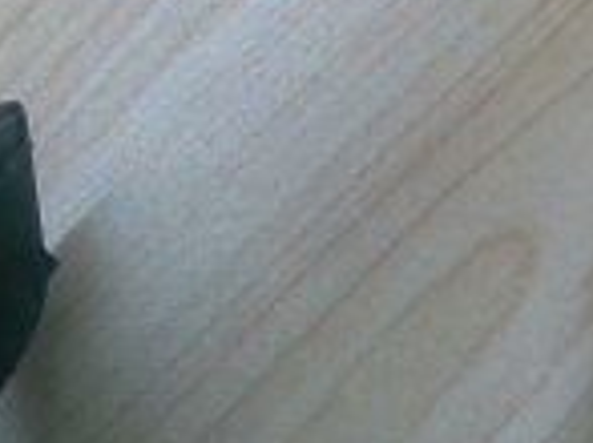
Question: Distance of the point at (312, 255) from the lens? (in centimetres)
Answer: Somewhere near 10 centimetres.

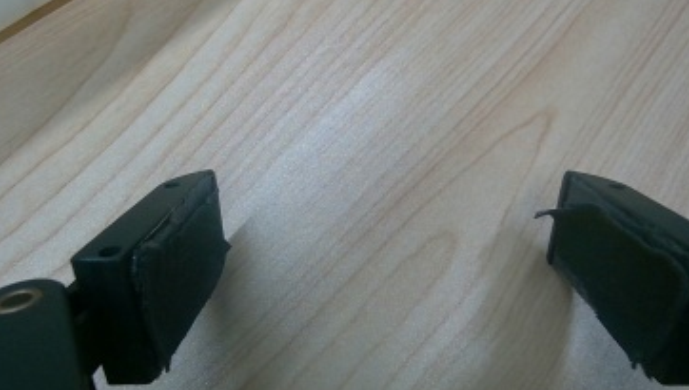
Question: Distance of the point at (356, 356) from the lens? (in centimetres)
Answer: Somewhere near 9 centimetres.

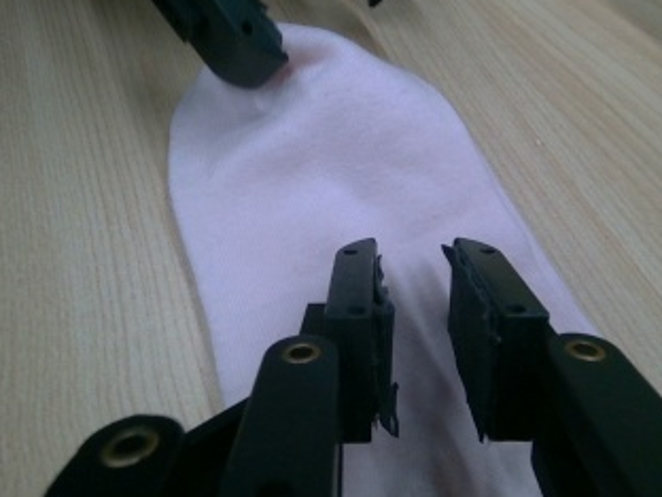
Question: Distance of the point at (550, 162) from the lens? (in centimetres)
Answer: Somewhere near 13 centimetres.

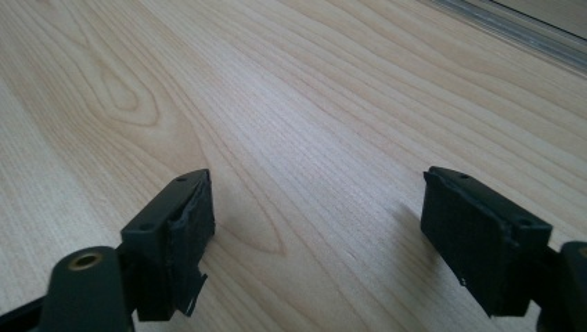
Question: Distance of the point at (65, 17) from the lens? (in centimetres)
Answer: Somewhere near 16 centimetres.

